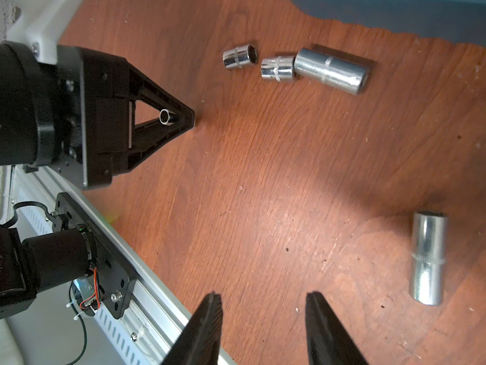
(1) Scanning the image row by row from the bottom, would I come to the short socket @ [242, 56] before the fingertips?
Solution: No.
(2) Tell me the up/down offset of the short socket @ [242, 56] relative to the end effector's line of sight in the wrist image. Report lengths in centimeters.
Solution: Up: 8.4 centimeters.
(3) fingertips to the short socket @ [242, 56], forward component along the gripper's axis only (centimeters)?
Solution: 14.0 centimeters.
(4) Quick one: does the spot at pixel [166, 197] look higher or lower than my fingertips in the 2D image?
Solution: Higher.
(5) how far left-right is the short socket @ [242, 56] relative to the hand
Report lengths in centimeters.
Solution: Left: 2.2 centimeters.
